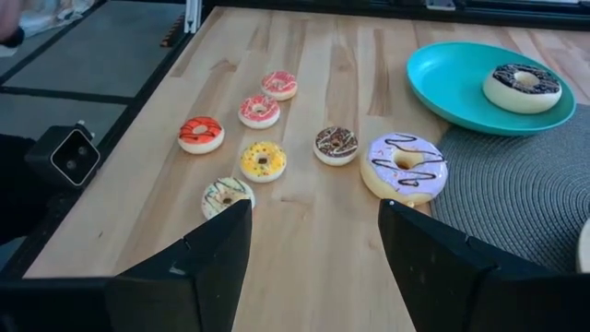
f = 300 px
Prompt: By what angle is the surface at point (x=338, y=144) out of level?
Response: 1 degree

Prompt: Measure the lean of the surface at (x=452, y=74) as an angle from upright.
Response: 88 degrees

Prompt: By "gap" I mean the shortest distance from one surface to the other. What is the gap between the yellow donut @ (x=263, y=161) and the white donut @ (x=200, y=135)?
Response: 3.4 cm

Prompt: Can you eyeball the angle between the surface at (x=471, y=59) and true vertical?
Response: 63 degrees

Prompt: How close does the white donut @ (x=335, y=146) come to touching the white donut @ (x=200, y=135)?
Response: 9.9 cm

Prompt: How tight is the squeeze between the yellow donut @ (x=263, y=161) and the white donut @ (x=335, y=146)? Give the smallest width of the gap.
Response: 3.1 cm

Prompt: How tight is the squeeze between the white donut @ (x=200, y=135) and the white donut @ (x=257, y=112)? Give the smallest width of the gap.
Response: 2.9 cm

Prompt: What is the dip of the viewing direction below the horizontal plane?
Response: 50 degrees

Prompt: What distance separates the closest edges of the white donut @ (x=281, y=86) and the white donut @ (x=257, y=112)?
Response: 1.2 cm

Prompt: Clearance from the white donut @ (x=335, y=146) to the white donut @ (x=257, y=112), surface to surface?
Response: 5.9 cm

